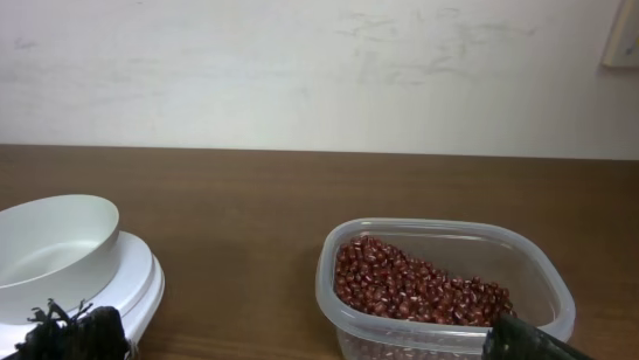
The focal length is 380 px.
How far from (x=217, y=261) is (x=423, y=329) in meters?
0.23

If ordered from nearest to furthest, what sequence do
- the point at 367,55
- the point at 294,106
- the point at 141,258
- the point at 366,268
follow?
the point at 366,268 < the point at 141,258 < the point at 367,55 < the point at 294,106

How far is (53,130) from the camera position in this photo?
0.67 m

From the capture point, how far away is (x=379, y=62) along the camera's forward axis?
22.27 inches

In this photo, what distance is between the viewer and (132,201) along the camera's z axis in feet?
1.62

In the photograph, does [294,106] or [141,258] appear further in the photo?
[294,106]

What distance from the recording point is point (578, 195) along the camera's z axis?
1.640 ft

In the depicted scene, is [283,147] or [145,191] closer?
[145,191]

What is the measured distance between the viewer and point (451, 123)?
597 mm

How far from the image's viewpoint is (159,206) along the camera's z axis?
0.48 meters

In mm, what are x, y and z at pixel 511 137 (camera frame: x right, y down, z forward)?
(298, -66, 597)

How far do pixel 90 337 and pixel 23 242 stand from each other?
319mm

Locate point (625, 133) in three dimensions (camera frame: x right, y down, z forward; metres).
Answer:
(0.457, -0.069, 0.575)

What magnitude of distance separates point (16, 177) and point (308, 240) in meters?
0.48

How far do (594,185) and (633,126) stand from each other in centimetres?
13.0

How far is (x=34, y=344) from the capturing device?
0.225 feet

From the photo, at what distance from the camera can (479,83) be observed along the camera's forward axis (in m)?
0.56

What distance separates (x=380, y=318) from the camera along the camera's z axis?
229mm

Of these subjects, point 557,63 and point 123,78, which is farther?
point 123,78

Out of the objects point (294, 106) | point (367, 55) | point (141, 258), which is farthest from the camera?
point (294, 106)

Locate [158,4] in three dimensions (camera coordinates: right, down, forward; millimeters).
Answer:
(-238, -259, 556)

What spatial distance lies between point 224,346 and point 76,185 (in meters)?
0.39

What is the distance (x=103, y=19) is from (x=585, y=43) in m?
0.70
